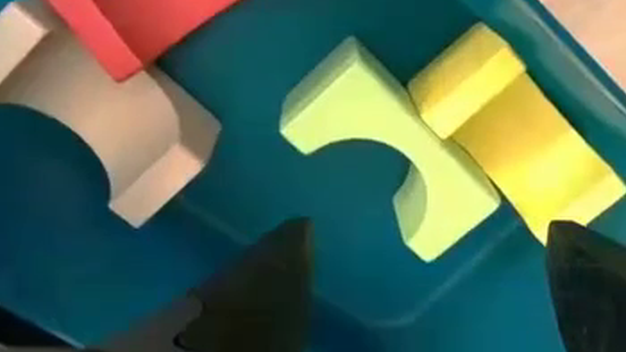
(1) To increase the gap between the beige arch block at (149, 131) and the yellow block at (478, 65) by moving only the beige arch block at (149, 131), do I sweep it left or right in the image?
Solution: left
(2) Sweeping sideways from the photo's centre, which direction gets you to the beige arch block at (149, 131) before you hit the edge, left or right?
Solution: left
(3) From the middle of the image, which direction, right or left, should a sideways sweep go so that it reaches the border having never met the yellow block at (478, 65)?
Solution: left
